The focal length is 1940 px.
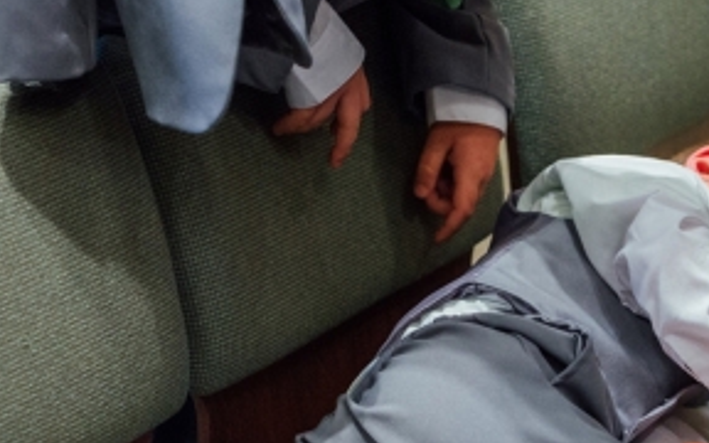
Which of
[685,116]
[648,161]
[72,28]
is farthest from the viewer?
[685,116]

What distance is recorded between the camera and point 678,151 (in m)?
2.67

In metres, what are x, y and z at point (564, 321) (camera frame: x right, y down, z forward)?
(0.21, 0.10, 1.92)

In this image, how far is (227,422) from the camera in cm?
204

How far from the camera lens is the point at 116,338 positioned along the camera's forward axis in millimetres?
1803

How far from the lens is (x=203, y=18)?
1.67 meters

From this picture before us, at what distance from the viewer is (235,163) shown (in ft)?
6.33

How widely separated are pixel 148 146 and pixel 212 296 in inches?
6.3

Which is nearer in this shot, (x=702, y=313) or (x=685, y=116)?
(x=702, y=313)

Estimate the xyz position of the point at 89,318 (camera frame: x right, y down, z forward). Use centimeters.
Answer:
(-24, 9, 178)

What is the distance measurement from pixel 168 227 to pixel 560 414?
0.42m

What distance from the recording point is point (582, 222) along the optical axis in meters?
1.98

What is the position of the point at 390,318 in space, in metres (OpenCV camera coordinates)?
(0.04, 0.11, 2.20)

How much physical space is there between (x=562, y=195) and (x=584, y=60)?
34 cm

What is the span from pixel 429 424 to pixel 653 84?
83 centimetres

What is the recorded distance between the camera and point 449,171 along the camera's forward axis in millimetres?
2152

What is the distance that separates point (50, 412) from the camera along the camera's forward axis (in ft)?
5.77

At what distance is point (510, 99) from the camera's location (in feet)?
6.96

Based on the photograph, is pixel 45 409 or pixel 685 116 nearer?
pixel 45 409

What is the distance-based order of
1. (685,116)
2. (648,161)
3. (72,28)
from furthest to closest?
(685,116) → (648,161) → (72,28)

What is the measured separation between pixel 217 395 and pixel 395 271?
236 mm

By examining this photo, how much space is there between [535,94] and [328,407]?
1.52ft
